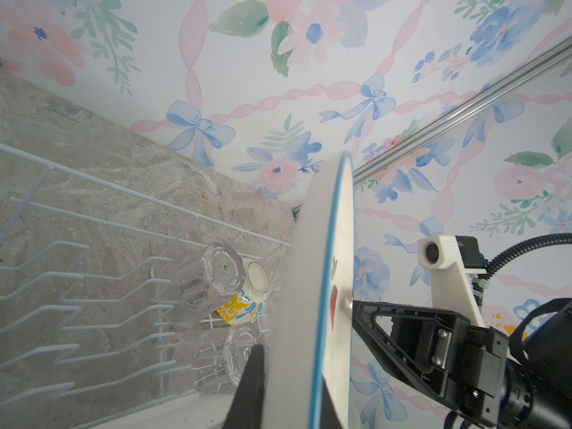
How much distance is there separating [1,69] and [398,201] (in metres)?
0.859

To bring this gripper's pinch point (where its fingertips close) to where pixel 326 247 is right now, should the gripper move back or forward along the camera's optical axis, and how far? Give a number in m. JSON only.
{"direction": "back", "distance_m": 0.020}

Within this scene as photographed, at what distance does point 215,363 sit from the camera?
24.7 cm

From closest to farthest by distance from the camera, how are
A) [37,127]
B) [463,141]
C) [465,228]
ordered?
[37,127], [465,228], [463,141]

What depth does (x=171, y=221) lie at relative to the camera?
1.329ft

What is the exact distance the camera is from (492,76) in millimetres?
646

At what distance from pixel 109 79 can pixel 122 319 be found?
1.078ft

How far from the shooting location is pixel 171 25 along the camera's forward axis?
336mm

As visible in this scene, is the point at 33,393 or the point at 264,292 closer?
the point at 33,393

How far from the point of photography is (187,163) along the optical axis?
0.508m

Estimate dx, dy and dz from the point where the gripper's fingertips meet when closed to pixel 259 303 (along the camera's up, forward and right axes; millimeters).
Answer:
(-84, 295, -41)

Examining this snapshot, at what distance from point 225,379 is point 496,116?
86.9 cm

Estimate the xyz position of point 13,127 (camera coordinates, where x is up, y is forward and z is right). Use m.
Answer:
(0.097, 0.277, -0.323)

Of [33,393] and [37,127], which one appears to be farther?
[37,127]

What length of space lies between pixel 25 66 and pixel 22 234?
0.229m

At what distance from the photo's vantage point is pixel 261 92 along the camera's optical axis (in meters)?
0.470

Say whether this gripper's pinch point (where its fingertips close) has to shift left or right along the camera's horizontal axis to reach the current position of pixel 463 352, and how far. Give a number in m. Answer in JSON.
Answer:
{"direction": "right", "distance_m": 0.147}

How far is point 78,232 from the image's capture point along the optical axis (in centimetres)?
28.3

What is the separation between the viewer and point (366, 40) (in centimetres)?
45.6

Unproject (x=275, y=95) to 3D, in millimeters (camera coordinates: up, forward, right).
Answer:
(224, 488, -22)

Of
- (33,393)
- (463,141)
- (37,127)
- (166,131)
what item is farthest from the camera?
(463,141)

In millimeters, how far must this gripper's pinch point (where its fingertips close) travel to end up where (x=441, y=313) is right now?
176

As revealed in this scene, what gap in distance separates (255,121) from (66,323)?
43.9 cm

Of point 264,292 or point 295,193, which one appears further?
point 295,193

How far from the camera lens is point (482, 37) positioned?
534 millimetres

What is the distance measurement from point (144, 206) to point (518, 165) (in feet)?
2.809

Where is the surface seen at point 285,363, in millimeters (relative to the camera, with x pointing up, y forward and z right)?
(-35, 60, 0)
